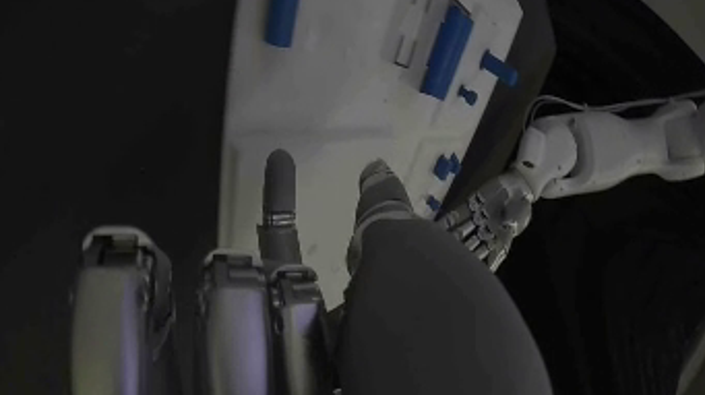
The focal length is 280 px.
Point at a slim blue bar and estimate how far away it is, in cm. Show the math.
Location: (451, 42)
Edge pixels: (430, 93), (463, 11)
Size in the image = sqrt((463 - 430)^2 + (93 - 11)^2) = 88 px
Physical size ≈ 6.2 cm
Depth = focal length * physical size / size in the image = 280 * 6.2 / 88 = 19.7 cm
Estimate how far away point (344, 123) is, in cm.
19.5
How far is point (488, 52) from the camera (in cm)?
26.9
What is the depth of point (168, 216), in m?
0.150
